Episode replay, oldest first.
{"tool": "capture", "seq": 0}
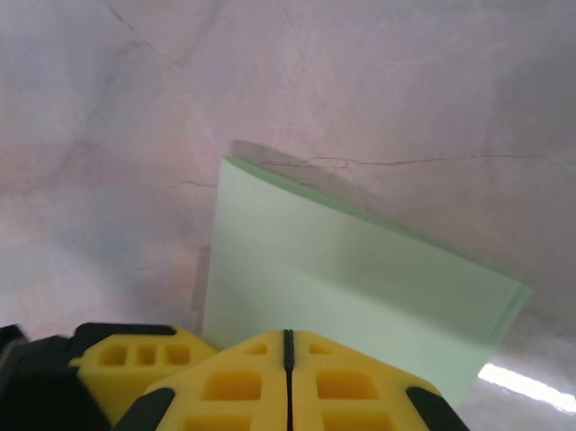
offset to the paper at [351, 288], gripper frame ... Right: 1.9 cm; up: 0.5 cm; forward: 2.0 cm.
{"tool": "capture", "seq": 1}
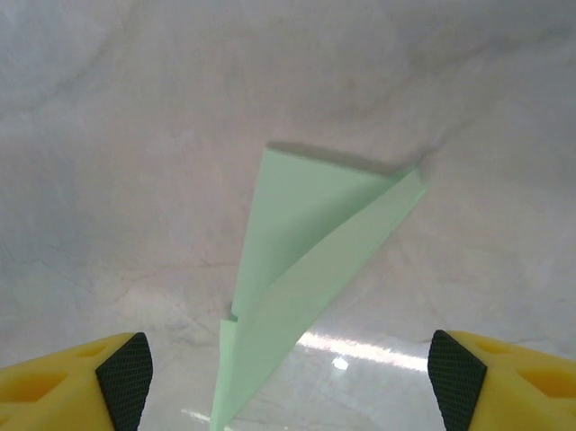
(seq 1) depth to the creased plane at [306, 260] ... 18.6 cm.
